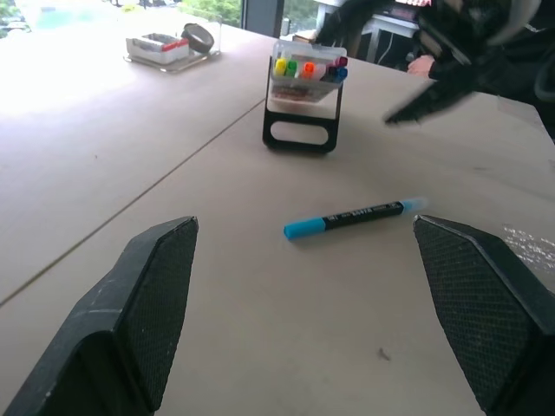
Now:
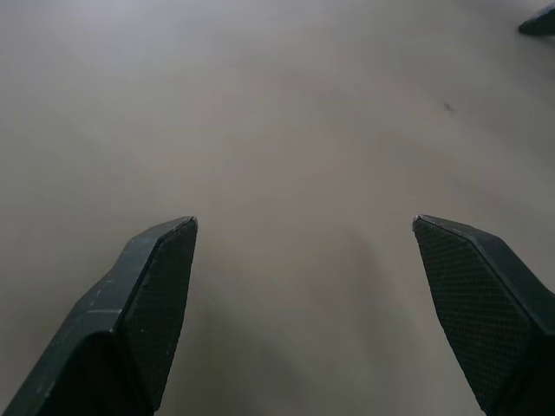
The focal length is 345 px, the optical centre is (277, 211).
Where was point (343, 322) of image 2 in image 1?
out of view
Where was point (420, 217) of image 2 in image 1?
on the gripper
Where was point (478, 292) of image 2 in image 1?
on the gripper
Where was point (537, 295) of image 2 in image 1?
on the gripper
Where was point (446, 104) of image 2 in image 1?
[377, 355]
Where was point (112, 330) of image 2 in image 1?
on the gripper
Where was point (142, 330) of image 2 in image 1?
on the gripper
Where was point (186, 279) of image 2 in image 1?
on the gripper
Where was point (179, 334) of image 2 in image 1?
on the gripper
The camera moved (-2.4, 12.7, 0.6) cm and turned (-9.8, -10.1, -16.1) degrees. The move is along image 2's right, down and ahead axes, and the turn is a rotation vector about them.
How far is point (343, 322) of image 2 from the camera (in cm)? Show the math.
In image 1: out of view, so can't triangulate
Depth ≈ 10.4 cm
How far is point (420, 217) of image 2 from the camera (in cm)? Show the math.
In image 1: it moves with the camera, so can't triangulate
Depth ≈ 10.3 cm
